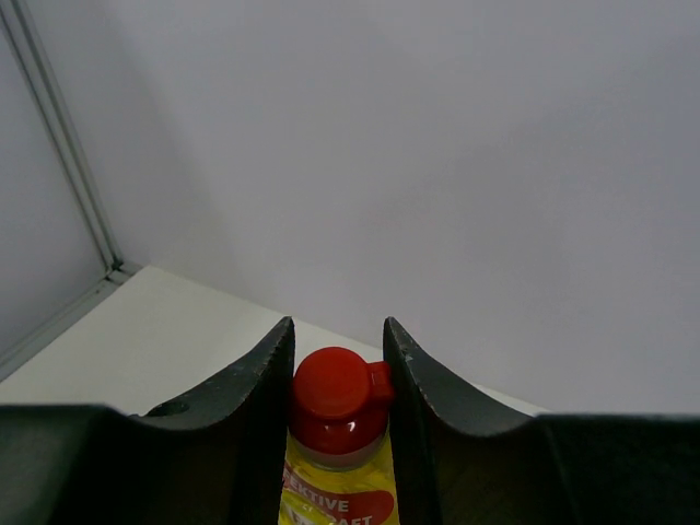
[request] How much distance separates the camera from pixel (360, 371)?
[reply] Somewhere near 4.5 in.
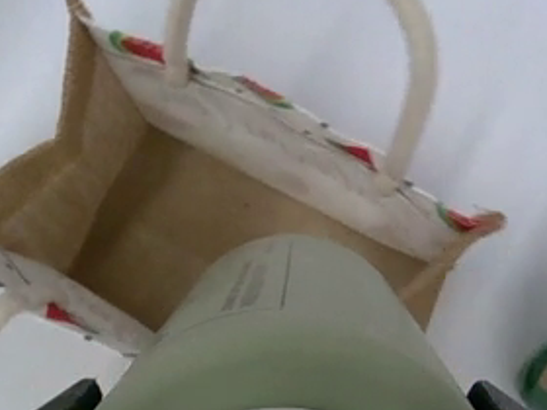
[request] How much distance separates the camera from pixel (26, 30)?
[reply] Somewhere near 21.0 in.
